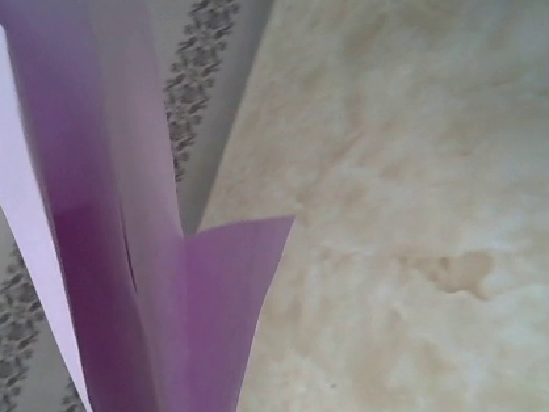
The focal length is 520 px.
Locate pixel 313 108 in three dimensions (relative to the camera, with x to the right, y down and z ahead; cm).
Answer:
(3.9, -9.9, 54.4)

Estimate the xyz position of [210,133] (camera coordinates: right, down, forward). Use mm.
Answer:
(-100, -112, 811)

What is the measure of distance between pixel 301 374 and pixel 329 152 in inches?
7.85

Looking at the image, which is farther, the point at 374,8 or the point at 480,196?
the point at 374,8

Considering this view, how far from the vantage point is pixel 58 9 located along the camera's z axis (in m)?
0.13

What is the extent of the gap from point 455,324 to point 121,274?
0.22m

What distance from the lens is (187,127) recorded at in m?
0.80

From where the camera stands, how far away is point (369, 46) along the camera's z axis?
0.48m

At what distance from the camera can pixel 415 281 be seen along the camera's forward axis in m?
0.33

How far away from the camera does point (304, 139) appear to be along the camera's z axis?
539 mm

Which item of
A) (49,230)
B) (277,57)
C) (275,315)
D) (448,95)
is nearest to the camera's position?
(49,230)

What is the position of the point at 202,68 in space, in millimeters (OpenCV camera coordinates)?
(-110, -207, 800)

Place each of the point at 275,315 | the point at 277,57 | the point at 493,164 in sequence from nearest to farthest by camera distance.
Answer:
the point at 493,164, the point at 275,315, the point at 277,57

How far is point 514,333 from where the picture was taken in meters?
0.25

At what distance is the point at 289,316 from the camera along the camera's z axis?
44.5cm

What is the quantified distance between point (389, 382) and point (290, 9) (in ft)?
1.75

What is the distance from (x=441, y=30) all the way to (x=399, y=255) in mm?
168

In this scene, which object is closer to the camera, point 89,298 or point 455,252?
point 89,298

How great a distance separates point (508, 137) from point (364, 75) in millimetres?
194

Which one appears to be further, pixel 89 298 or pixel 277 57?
pixel 277 57

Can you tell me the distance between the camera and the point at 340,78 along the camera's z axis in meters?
0.51

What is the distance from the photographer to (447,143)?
0.34m
